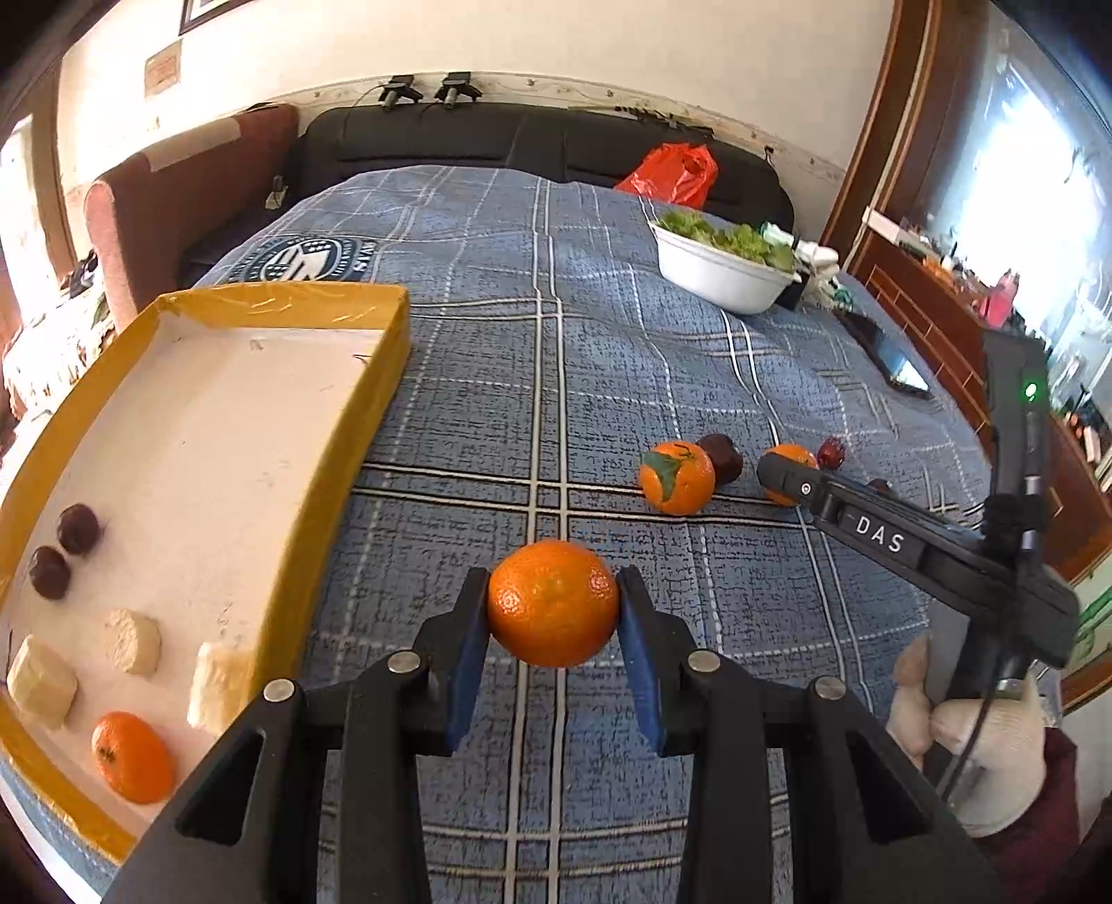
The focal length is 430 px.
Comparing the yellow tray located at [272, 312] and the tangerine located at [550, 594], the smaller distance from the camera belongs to the tangerine.
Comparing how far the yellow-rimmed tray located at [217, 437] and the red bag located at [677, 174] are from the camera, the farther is the red bag.
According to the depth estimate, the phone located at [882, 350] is 0.374 meters from the camera.
